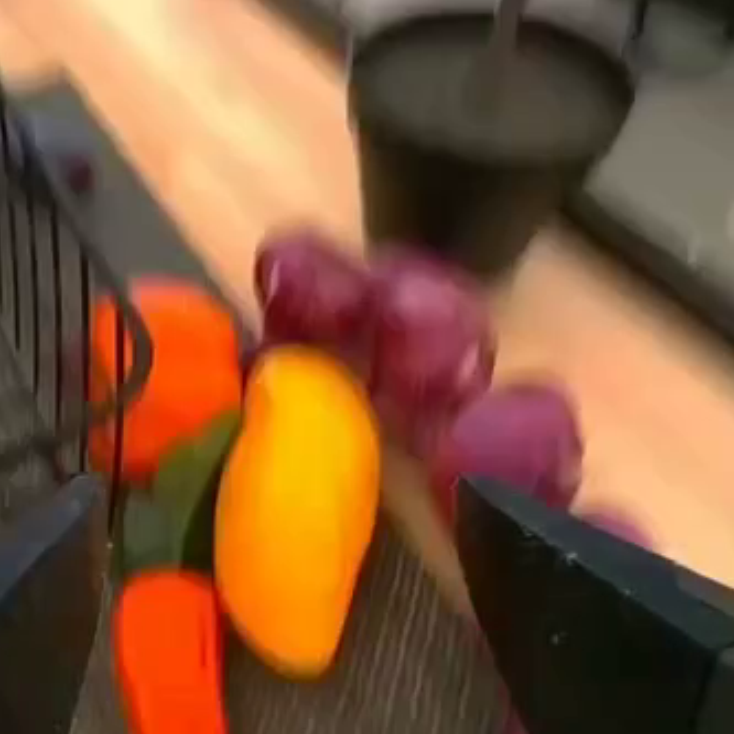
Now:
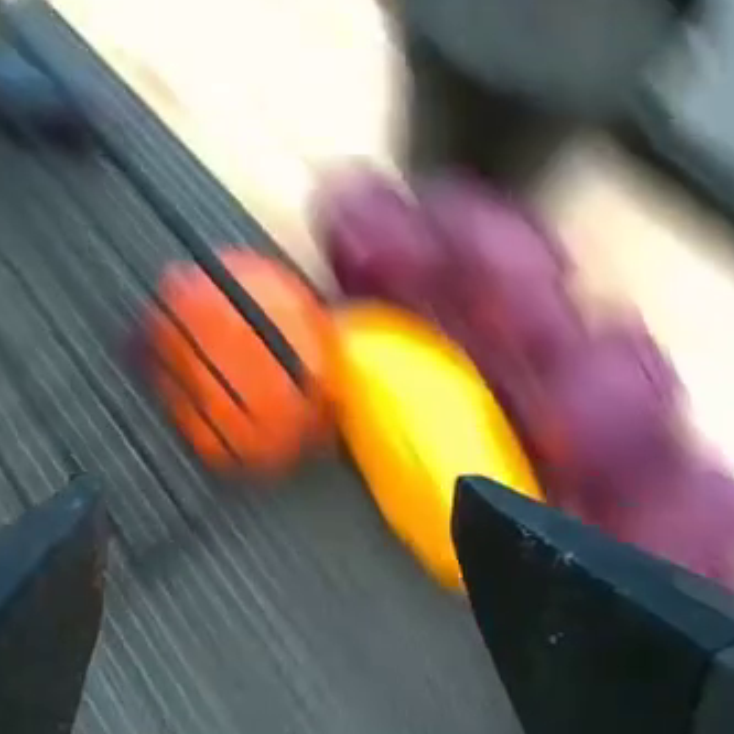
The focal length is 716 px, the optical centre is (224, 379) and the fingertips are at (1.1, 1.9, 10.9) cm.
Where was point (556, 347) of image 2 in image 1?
[459, 398]
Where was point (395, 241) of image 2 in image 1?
[320, 289]
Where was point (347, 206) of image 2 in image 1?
[278, 251]
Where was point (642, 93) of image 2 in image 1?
[593, 177]
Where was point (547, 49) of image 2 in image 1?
[495, 127]
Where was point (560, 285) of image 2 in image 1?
[481, 349]
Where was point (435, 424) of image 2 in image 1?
[327, 459]
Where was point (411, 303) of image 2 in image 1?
[330, 350]
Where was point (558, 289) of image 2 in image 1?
[476, 352]
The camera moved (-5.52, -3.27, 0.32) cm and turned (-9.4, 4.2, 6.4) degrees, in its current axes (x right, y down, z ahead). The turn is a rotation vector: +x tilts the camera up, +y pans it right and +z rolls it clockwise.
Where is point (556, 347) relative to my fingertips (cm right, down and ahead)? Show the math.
Same point in image 1: (459, 398)
Lens distortion: small
Corrected for the turn = (459, 398) rotated by (9.4, -4.2, -6.4) degrees = (399, 258)
Disparity in x = 399 - 556 = -157 px
Pixels from centre = 399 - 224 = 175 px
Depth = (focal length * move right - pixels from centre * move ahead) / disparity = (716 * (-5.52) - 175 * 0.32) / (-157) = (-3952.32 - 56) / (-157) = -4008.32 / (-157) = 25.5 cm
Right of the camera = (x - centre x) * depth / focal length = (556 - 224) * 25.5 / 716 = 11.8 cm
Down from the camera = (y - centre y) * depth / focal length = (347 - 379) * 25.5 / 716 = -1.1 cm
Offset = (right, down, depth) - fingertips = (11.8, -1.1, 25.5) - (1.1, 1.9, 10.9) = (10.7, -3.0, 14.6) cm
Between the fingers? no
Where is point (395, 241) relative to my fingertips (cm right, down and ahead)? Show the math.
Same point in image 1: (320, 289)
Lens distortion: small
Corrected for the turn = (320, 289) rotated by (9.4, -4.2, -6.4) degrees = (252, 160)
Disparity in x = 252 - 395 = -143 px
Pixels from centre = 252 - 224 = 28 px
Depth = (focal length * move right - pixels from centre * move ahead) / disparity = (716 * (-5.52) - 28 * 0.32) / (-143) = (-3952.32 - 8.96) / (-143) = -3961.28 / (-143) = 27.7 cm
Right of the camera = (x - centre x) * depth / focal length = (395 - 224) * 27.7 / 716 = 6.6 cm
Down from the camera = (y - centre y) * depth / focal length = (241 - 379) * 27.7 / 716 = -5.3 cm
Offset = (right, down, depth) - fingertips = (6.6, -5.3, 27.7) - (1.1, 1.9, 10.9) = (5.5, -7.2, 16.8) cm
Between the fingers? no
